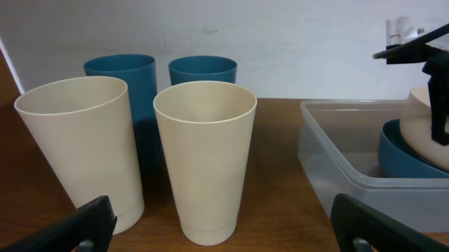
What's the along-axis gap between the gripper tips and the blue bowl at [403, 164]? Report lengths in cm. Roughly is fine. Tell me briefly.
Roughly 17 cm ahead of the tips.
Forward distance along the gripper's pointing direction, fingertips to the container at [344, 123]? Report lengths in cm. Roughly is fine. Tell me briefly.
Around 28 cm to go.
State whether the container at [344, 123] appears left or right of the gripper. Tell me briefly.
Right, judging by the image.
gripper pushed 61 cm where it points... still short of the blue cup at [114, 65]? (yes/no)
No.
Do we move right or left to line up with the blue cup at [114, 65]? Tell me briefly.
Confirmed: left.
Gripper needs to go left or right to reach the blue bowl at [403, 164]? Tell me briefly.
My answer: right.
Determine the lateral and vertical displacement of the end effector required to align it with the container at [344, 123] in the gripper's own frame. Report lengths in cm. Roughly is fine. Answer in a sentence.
To center the container at [344, 123] on the tool axis, the gripper moves 20 cm right and 9 cm down.
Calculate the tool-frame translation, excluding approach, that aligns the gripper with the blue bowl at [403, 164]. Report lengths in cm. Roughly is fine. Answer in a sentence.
It's 23 cm right and 10 cm down in the gripper's frame.
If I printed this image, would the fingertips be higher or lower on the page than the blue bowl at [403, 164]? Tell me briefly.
In the image, the fingertips appear lower than the blue bowl at [403, 164].
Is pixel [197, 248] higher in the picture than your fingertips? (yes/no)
No.
